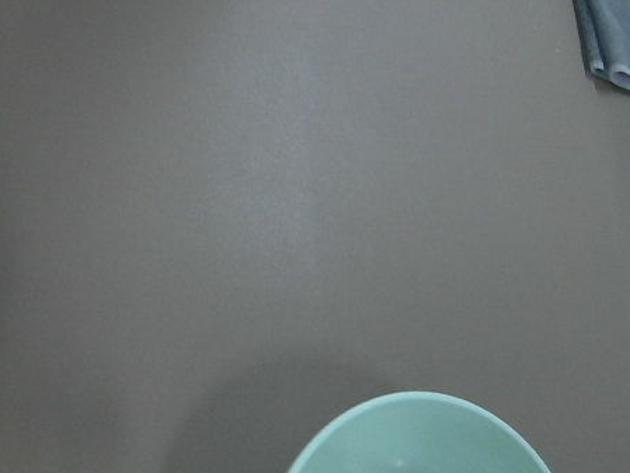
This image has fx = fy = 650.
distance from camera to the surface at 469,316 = 14 in
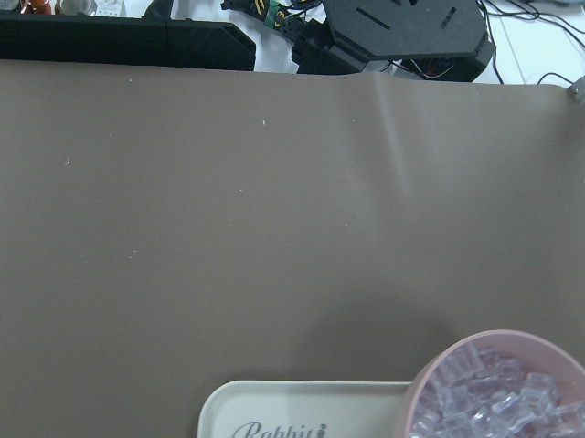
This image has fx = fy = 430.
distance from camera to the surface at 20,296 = 15 in
